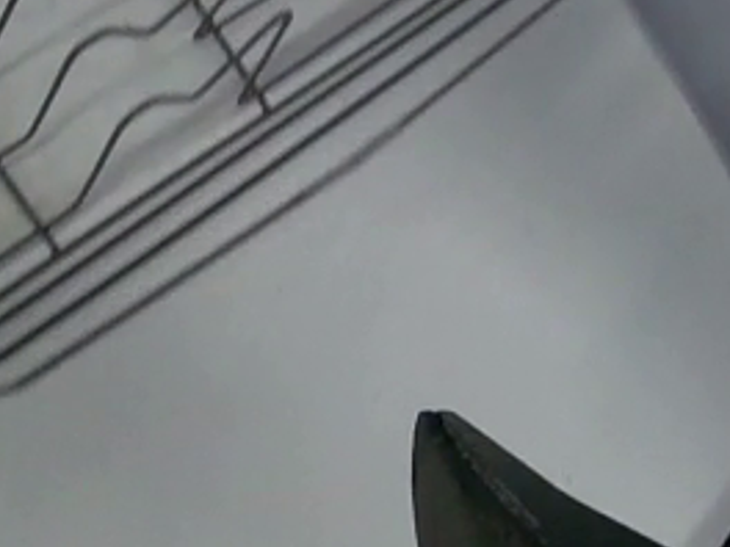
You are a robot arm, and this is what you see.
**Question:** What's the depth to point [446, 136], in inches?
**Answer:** 20.4 inches

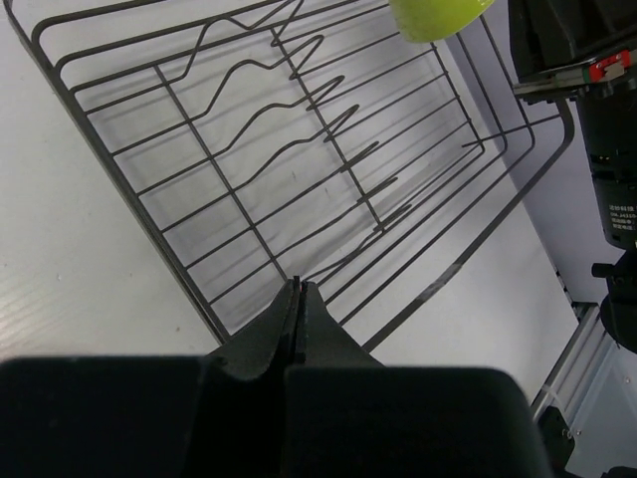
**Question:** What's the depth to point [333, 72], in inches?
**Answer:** 15.4 inches

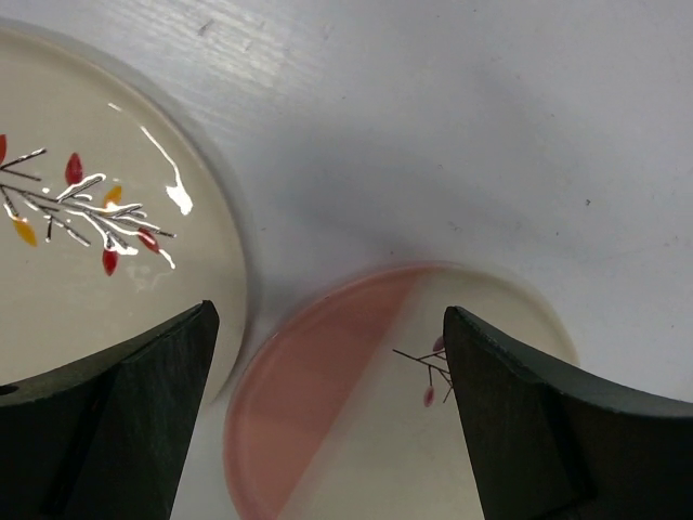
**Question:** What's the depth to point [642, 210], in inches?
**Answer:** 9.1 inches

